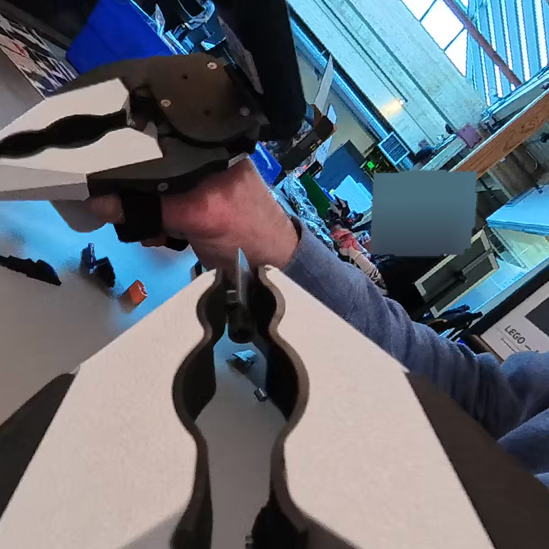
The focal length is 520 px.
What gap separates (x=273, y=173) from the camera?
829 mm

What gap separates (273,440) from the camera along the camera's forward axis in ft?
1.17

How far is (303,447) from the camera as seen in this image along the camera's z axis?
0.08 meters

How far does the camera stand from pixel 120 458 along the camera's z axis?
0.07 m

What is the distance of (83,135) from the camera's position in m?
0.29

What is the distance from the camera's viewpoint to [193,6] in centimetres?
256.5

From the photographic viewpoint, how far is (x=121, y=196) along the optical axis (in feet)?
0.92

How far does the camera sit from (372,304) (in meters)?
0.38

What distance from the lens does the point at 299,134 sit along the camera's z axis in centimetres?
204.0

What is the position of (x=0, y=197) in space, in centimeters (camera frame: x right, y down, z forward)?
(-13.7, -3.7, 25.5)
